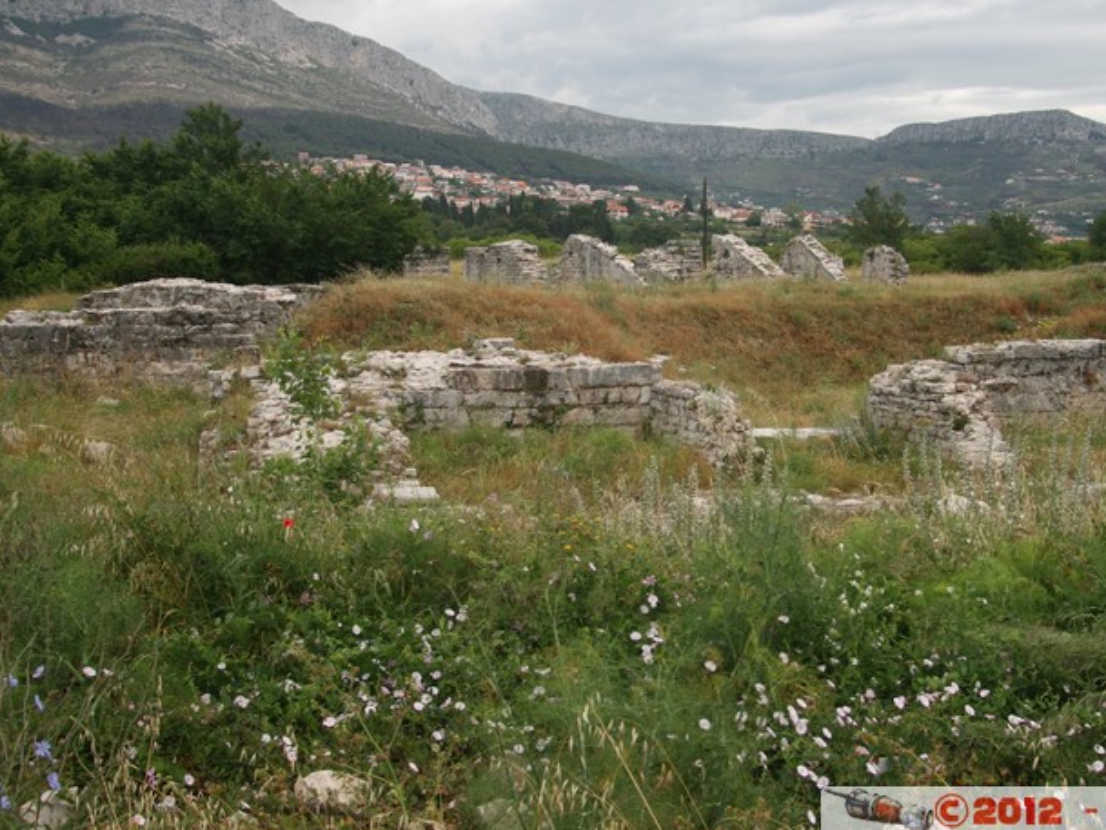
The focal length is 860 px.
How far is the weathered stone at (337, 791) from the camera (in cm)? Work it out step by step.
Endpoints: (293, 785), (371, 794)
True size: about 27.3 cm
Size in the image = sqrt((371 - 293)^2 + (794 - 785)^2) = 79 px
Distance from the camera = focal length * true size / size in the image = 860 * 27.3 / 79 = 297.2 cm
